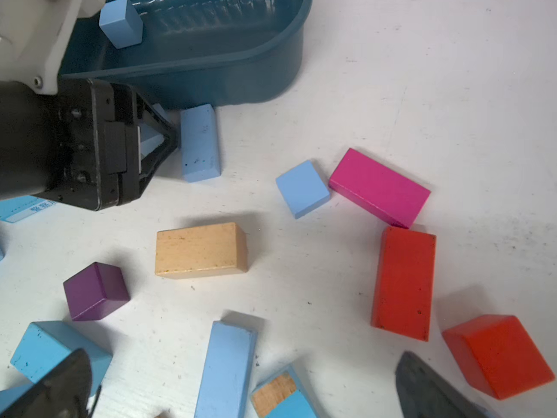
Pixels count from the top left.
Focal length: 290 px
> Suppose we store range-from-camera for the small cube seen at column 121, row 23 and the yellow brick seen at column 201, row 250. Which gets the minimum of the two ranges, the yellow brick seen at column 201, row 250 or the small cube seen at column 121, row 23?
the yellow brick
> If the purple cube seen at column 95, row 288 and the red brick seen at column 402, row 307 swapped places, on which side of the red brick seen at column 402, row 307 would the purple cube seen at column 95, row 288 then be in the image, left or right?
right
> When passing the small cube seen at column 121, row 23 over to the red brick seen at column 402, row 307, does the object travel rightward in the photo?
yes
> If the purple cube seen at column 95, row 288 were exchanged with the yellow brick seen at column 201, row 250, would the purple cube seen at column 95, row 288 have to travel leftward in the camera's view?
no
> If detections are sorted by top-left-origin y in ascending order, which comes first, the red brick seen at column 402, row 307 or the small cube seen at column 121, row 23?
the small cube
